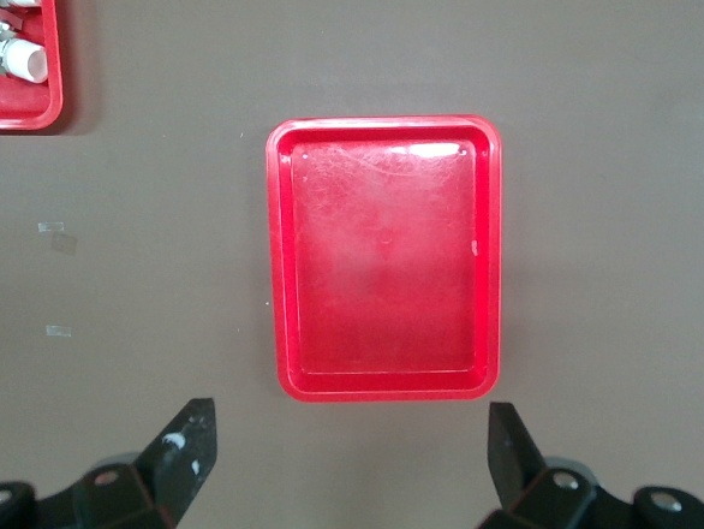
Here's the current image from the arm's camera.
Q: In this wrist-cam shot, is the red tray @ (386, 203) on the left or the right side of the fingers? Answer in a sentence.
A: Relative to the end effector, the red tray @ (386, 203) falls on the right.
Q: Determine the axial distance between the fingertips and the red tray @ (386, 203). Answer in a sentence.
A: In the pointing direction, the distance still to close between the jaws and the red tray @ (386, 203) is 40.4 centimetres.
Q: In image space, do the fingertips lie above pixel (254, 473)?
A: Yes.
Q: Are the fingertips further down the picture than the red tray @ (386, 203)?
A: Yes.
